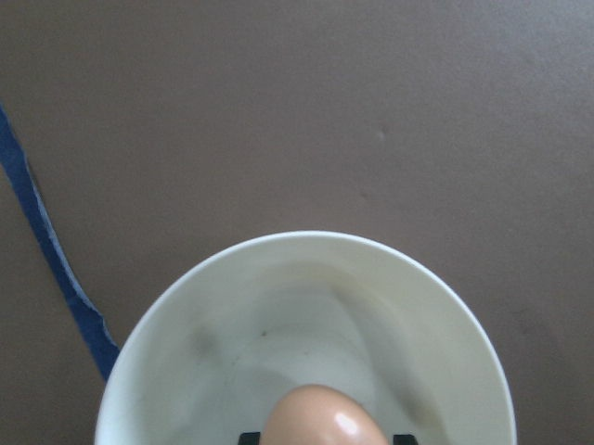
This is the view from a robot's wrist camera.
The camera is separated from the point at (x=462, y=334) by 5.5 inches.
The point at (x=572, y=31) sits 8.1 inches from the camera.
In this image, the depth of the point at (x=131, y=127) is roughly 7.3 inches.
